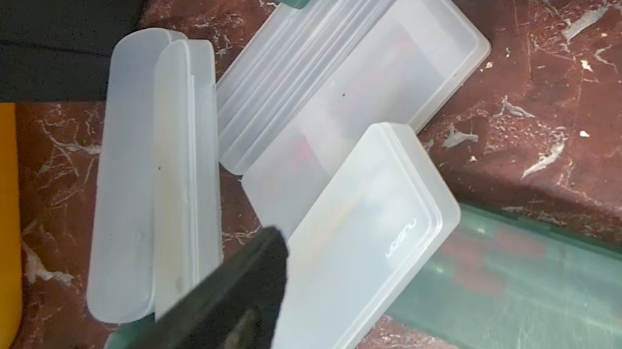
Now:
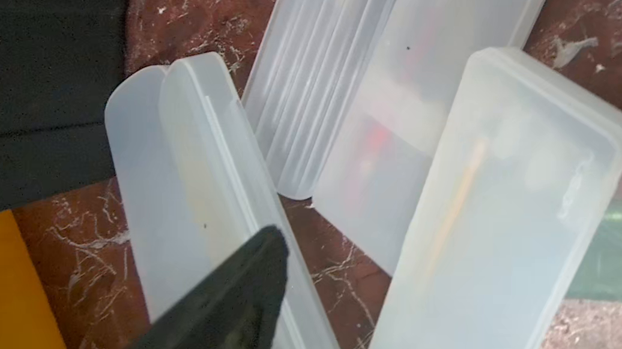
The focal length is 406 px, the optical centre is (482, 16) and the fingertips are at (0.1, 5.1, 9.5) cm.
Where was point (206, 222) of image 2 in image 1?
[161, 166]
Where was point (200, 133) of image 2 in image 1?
[179, 99]
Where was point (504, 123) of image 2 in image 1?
[377, 178]
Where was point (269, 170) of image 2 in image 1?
[219, 144]
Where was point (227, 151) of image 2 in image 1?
[193, 120]
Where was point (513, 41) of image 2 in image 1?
[414, 118]
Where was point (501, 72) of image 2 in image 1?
[384, 143]
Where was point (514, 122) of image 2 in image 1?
[383, 180]
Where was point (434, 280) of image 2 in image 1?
[305, 272]
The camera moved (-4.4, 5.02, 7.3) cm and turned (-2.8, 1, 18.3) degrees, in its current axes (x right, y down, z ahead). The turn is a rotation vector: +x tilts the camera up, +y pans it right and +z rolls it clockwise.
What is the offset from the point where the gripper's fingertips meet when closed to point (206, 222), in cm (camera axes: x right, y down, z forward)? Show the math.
In image 1: (161, 166)
Lens distortion: small, but non-square pixels can throw off triangulation
Estimated depth ~ 24.0 cm
Right of the camera ~ -16.4 cm
Down from the camera ~ 11.5 cm
Offset = (right, down, depth) - fingertips = (-16.4, 11.5, 24.0) - (0.1, 5.1, 9.5) = (-16.5, 6.4, 14.5) cm
Is that point where the fingertips would close? no
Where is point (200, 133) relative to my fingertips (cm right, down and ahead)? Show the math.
In image 1: (179, 99)
Lens distortion: small
With the camera's turn undone = (179, 99) rotated by (2.8, -1, -18.3) degrees = (211, 171)
Shift in y = 171 - 133 = 38 px
Pixels from centre = 171 - 16 = 155 px
Depth = (focal length * move down - pixels from centre * move ahead) / shift = (406 * 5.02 - 155 * 7.3) / 38 = (2038.12 - 1131.5) / 38 = 906.62 / 38 = 23.9 cm
Right of the camera ~ -16.6 cm
Down from the camera ~ 6.5 cm
Offset = (right, down, depth) - fingertips = (-16.6, 6.5, 23.9) - (0.1, 5.1, 9.5) = (-16.7, 1.4, 14.4) cm
Is that point where the fingertips would close? no
